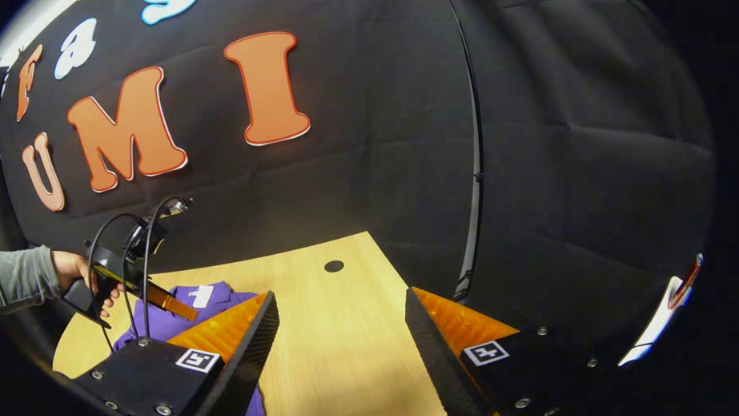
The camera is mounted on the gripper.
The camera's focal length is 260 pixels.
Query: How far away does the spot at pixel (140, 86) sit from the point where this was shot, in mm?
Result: 332 mm.
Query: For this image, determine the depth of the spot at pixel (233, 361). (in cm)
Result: 7.3 cm.
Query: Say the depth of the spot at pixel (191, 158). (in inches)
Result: 18.9 in.
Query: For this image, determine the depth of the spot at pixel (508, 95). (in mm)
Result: 528 mm.
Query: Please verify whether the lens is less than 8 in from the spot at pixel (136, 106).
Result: Nope.
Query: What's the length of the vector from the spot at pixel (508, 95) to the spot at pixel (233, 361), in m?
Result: 0.724 m.
